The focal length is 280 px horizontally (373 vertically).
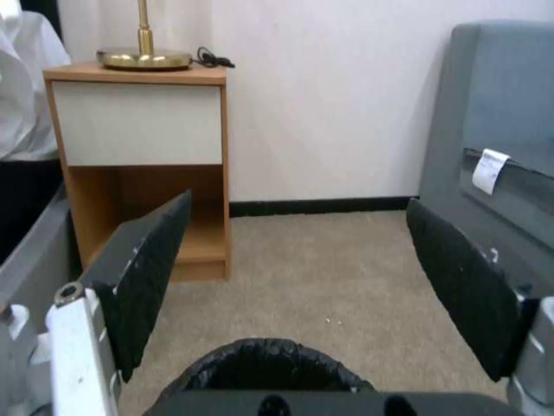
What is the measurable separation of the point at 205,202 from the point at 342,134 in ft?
1.82

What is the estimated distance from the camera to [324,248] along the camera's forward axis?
3.205 ft

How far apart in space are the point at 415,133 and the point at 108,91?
3.507ft

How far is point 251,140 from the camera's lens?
1045mm

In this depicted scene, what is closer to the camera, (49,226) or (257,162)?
(49,226)

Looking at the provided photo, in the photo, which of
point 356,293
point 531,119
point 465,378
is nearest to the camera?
point 465,378

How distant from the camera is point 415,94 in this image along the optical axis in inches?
42.72

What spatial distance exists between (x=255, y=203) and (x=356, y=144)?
0.43 meters

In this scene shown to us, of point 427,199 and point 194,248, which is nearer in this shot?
point 194,248

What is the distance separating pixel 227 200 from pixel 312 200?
1.545 feet

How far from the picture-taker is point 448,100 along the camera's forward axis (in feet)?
3.38

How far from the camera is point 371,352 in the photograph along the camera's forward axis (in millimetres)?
662

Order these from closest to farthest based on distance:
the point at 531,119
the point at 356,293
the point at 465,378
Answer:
the point at 465,378 < the point at 356,293 < the point at 531,119

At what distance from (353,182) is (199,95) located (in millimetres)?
713

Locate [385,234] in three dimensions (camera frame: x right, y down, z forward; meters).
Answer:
(0.412, 0.078, 1.070)

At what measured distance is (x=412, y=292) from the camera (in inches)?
32.72

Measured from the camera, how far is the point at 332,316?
29.22 inches

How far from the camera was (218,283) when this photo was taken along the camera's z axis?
81.6cm

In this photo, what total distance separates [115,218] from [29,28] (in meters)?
0.43

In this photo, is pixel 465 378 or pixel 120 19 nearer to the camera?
pixel 465 378

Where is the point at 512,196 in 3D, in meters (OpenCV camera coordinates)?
(0.640, -0.021, 0.758)

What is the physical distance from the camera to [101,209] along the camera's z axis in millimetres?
814

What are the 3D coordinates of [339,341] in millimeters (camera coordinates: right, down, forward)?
(149, 244, 681)
